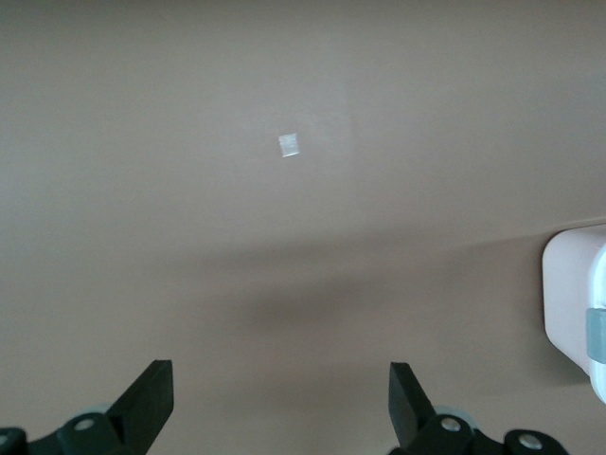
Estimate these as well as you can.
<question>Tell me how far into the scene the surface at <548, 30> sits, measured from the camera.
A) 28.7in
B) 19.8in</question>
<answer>B</answer>
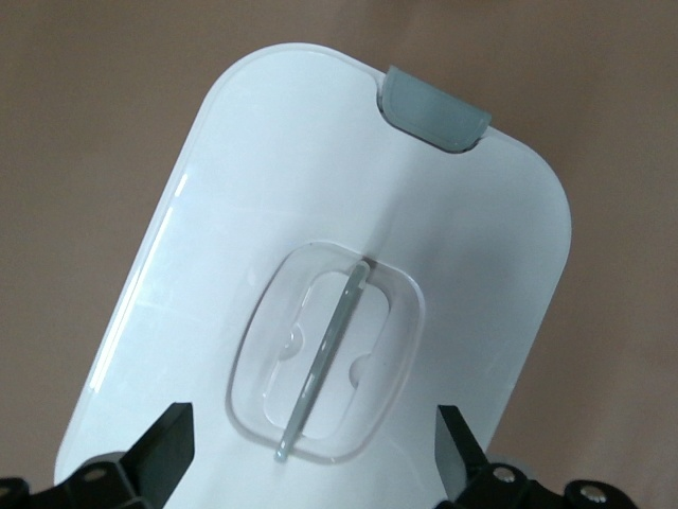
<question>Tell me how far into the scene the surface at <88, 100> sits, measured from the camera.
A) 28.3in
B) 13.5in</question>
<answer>B</answer>
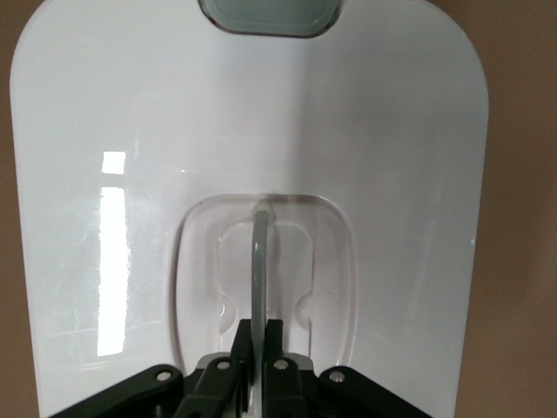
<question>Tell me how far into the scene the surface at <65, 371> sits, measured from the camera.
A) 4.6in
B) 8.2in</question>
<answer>B</answer>
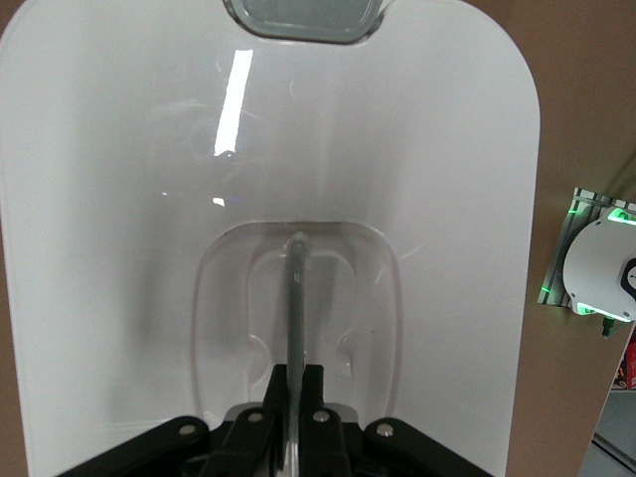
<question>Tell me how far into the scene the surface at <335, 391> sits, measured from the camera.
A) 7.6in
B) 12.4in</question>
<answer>A</answer>
